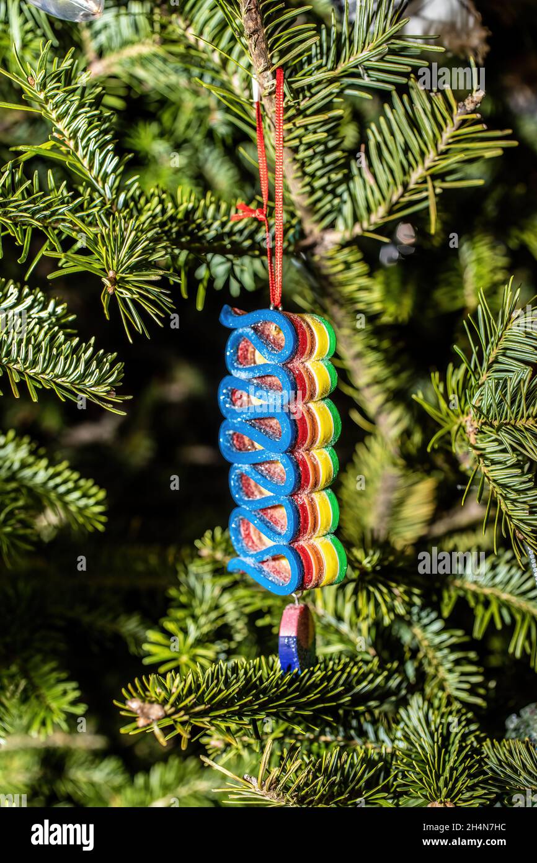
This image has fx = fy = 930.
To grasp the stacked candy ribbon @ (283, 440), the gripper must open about five centimetres.
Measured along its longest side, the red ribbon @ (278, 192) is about nine centimetres.
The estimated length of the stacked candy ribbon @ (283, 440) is twenty-three centimetres.
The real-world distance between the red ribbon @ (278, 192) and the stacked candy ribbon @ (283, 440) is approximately nine centimetres.
